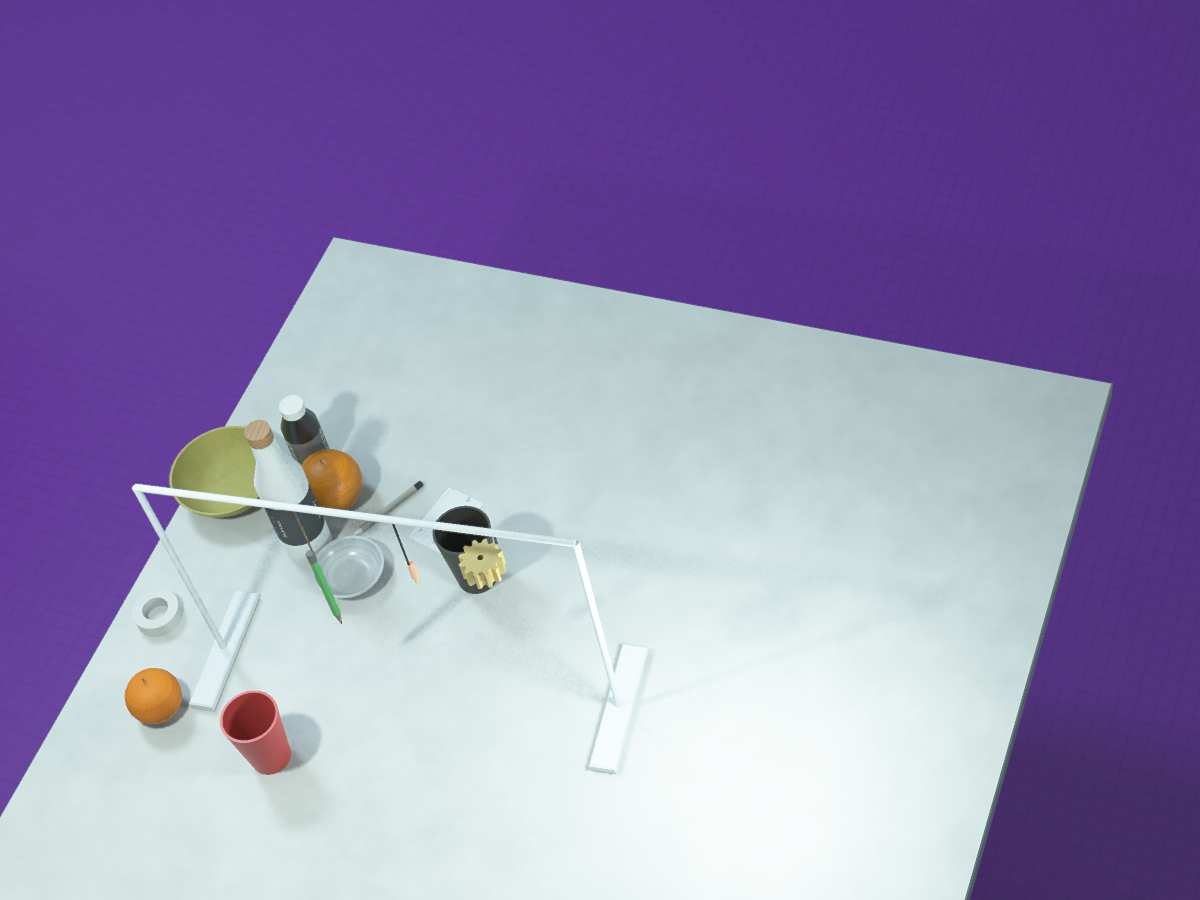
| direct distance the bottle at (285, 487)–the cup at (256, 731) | 1 ft |
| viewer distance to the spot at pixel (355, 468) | 8 ft |
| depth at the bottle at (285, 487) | 8 ft |
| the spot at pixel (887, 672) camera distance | 8 ft |
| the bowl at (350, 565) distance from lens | 8 ft |
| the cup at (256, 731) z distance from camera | 8 ft |
